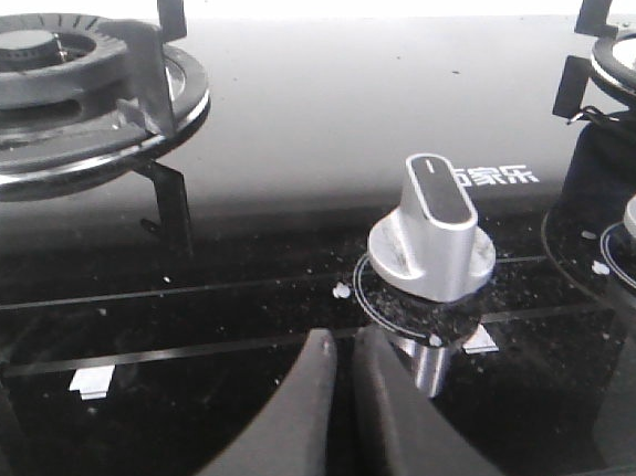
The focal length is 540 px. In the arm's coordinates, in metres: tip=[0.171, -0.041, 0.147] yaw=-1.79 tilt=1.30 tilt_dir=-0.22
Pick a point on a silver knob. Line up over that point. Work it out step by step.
Silver knob: pixel (428, 247)
Spot straight below the gripper: (341, 464)
Gap right in the image ~ 0.026 m
Gap up in the image ~ 0.051 m
Image right, in the arm's axes = (cos(yaw), sin(yaw)) = (cos(-1.79), sin(-1.79)) = (-0.217, -0.976)
Image up, in the arm's axes = (-sin(yaw), cos(yaw)) = (0.976, -0.217)
Move = gap right * image right + gap up * image up = 0.026 * (-0.217, -0.976) + 0.051 * (0.976, -0.217) = (0.044, -0.036) m
Goal = tip + move = (0.171, -0.041) + (0.044, -0.036) = (0.215, -0.077) m
Distance to move = sqrt(0.044**2 + (-0.036)**2) = 0.057 m
Lined up already (within 0.02 m)? 0.057 >= 0.02, so no
